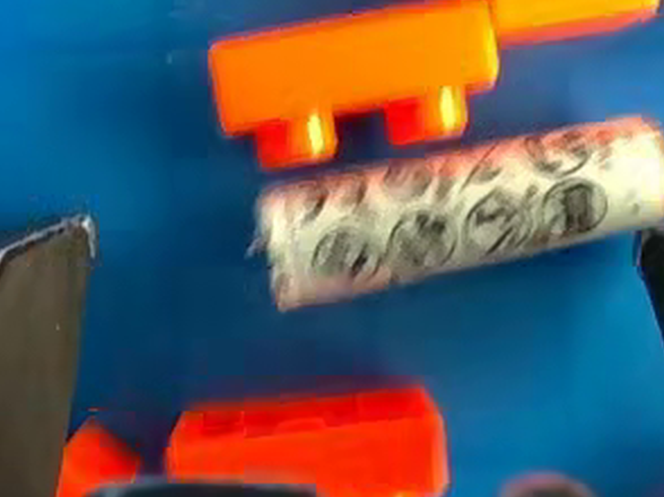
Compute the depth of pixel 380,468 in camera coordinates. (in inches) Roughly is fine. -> 4 inches
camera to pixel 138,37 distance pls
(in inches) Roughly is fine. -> 4 inches
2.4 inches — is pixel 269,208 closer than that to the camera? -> No
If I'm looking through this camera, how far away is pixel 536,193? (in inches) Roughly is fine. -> 4 inches
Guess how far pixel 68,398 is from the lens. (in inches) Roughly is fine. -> 4 inches
